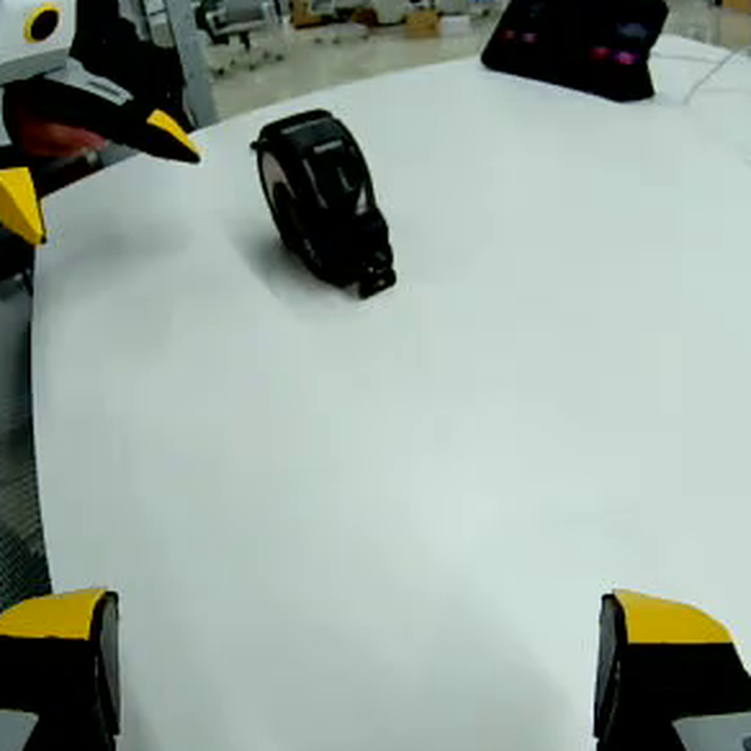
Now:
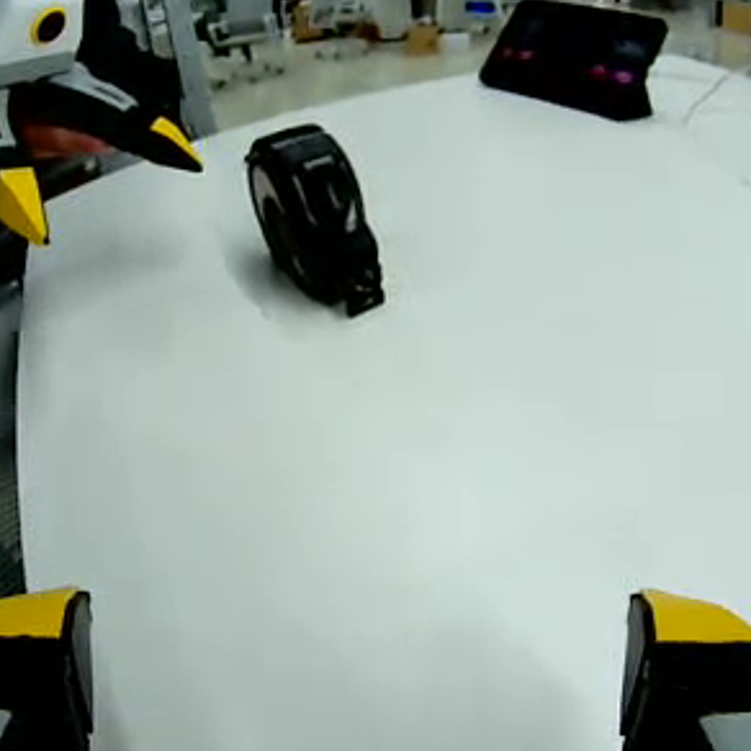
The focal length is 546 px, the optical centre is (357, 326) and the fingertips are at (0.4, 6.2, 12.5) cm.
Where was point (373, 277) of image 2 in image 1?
[384, 259]
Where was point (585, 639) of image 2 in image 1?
[578, 635]
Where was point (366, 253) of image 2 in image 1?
[376, 235]
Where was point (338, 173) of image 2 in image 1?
[348, 157]
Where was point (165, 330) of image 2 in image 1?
[171, 318]
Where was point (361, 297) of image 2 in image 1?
[372, 278]
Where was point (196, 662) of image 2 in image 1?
[216, 654]
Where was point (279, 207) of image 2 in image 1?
[289, 191]
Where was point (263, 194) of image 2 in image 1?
[273, 179]
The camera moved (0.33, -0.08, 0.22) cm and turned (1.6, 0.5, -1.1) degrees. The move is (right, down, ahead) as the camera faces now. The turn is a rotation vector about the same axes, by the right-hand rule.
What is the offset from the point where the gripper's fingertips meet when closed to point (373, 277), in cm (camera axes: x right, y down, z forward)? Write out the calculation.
In image 1: (384, 259)
Lens distortion: small
Without the rotation = (384, 259) rotated by (-1.6, -0.5, 1.1) degrees = (380, 275)
Disparity in x = 380 − 373 = 7 px, too small to triangulate
Depth ≈ 29.2 cm
Right of the camera = (x − centre x) × depth / focal length = (373 − 357) × 29.2 / 546 = 0.9 cm
Down from the camera = (y − centre y) × depth / focal length = (277 − 326) × 29.2 / 546 = -2.6 cm
From the fingertips = (right, down, depth) − fingertips = (0.9, -2.6, 29.2) − (0.4, 6.2, 12.5) = (0.5, -8.8, 16.7) cm
If I closed now, would that point be between the fingertips? no
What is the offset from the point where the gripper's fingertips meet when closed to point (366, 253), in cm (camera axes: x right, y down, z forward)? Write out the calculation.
In image 1: (376, 235)
Lens distortion: small
Without the rotation = (376, 235) rotated by (-1.6, -0.5, 1.1) degrees = (373, 251)
Disparity in x = 373 − 366 = 7 px, too small to triangulate
Depth ≈ 28.7 cm
Right of the camera = (x − centre x) × depth / focal length = (366 − 357) × 28.7 / 546 = 0.5 cm
Down from the camera = (y − centre y) × depth / focal length = (253 − 326) × 28.7 / 546 = -3.8 cm
From the fingertips = (right, down, depth) − fingertips = (0.5, -3.8, 28.7) − (0.4, 6.2, 12.5) = (0.1, -10.0, 16.2) cm
If I closed now, would that point be between the fingertips? no
